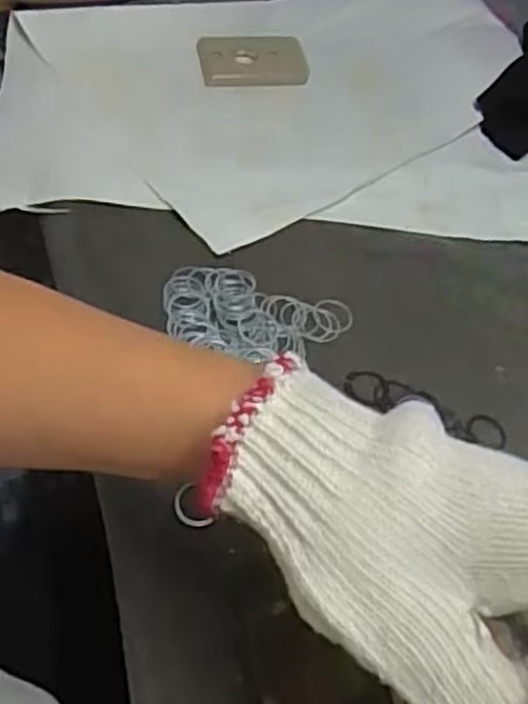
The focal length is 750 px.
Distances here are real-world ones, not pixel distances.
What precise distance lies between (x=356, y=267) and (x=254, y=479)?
246mm

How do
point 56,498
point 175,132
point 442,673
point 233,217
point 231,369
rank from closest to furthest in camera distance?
1. point 442,673
2. point 231,369
3. point 233,217
4. point 175,132
5. point 56,498

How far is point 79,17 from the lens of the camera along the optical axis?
1.785ft

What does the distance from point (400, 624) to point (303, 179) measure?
326mm

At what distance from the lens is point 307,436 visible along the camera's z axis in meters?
0.221

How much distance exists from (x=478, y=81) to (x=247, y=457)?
16.30 inches

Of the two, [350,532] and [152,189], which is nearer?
[350,532]

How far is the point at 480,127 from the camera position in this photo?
525 mm

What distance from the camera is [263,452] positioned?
22.2 centimetres

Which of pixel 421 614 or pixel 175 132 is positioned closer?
pixel 421 614

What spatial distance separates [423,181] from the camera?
0.486 meters

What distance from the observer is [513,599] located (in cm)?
20.2

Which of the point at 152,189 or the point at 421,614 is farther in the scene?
the point at 152,189

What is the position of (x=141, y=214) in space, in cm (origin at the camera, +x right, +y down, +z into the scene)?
(-7.3, -8.3, 44.7)

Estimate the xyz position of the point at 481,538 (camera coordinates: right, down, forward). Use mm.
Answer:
(57, 48, 202)

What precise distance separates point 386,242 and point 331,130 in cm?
10.1

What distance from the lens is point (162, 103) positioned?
51.1 centimetres

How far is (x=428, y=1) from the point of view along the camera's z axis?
566 millimetres

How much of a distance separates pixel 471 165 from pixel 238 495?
1.175 feet

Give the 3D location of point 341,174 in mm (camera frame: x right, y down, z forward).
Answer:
(50, -115, 479)

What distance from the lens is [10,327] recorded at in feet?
0.854

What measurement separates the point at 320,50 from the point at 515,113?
0.151 meters

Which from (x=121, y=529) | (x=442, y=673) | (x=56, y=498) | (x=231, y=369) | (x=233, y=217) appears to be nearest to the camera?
(x=442, y=673)
